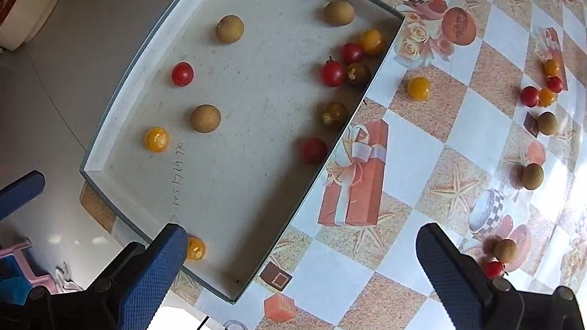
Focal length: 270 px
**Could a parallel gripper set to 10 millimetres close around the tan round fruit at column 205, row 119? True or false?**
False

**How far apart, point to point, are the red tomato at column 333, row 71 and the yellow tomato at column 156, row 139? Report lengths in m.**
0.169

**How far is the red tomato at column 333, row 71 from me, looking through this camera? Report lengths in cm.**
22.2

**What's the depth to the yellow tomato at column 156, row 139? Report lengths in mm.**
225

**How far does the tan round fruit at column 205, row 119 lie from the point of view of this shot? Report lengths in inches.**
8.6

